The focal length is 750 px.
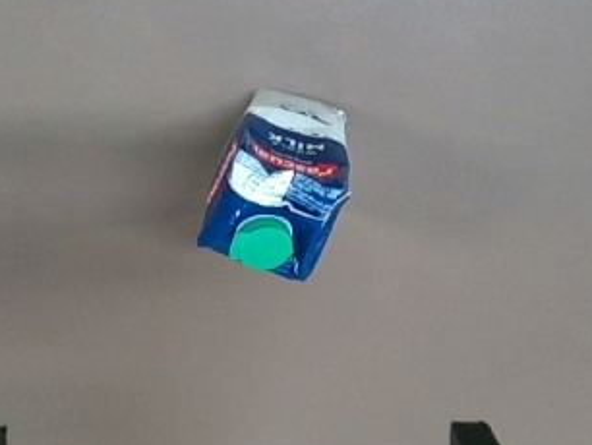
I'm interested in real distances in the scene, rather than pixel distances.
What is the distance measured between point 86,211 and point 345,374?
260mm

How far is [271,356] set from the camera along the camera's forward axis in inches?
25.66

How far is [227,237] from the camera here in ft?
1.38

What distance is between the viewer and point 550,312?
65.2 cm

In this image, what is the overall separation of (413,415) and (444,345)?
69mm

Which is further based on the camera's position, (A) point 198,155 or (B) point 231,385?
(B) point 231,385

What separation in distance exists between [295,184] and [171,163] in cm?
22.3

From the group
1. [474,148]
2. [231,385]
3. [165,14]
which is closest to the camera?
[165,14]

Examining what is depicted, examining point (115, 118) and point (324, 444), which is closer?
point (115, 118)

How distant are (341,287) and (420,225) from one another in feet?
0.28

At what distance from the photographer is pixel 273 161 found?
1.378 ft

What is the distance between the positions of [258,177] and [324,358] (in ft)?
0.95

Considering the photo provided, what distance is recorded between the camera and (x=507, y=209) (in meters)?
0.63

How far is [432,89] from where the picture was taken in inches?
23.58

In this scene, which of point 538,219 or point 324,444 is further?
point 324,444

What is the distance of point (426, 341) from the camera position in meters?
0.65

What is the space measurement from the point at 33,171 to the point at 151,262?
0.12 meters

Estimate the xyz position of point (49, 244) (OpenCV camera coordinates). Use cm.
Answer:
(-20.4, 1.8, 61.8)

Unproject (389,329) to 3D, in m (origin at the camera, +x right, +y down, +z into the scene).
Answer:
(0.080, 0.090, 0.650)

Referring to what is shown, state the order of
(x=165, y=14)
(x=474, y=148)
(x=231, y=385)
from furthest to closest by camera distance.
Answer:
(x=231, y=385), (x=474, y=148), (x=165, y=14)

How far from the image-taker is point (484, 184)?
0.62 m

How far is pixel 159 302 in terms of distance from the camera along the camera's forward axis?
63.4 centimetres

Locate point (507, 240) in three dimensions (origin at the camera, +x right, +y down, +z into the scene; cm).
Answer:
(17.7, 1.5, 63.4)
